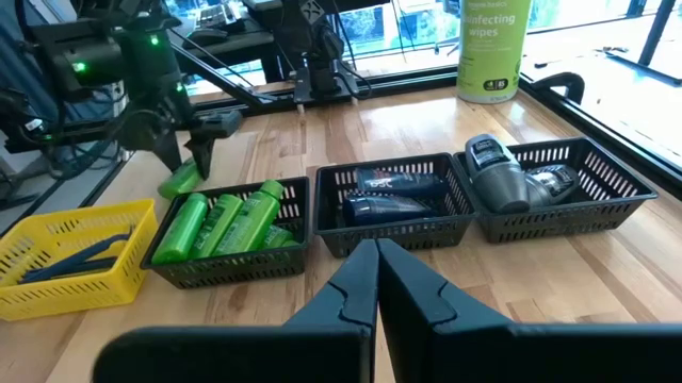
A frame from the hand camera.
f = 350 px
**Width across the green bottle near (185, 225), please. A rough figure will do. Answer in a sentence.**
The estimated width of the green bottle near (185, 225) is 26 mm.

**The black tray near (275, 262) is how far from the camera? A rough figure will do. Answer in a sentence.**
From the viewpoint of this photo, the black tray near (275, 262) is 320 mm away.

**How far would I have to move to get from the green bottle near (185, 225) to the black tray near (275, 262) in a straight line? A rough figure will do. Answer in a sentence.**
The segment joining the green bottle near (185, 225) and the black tray near (275, 262) has a length of 99 mm.

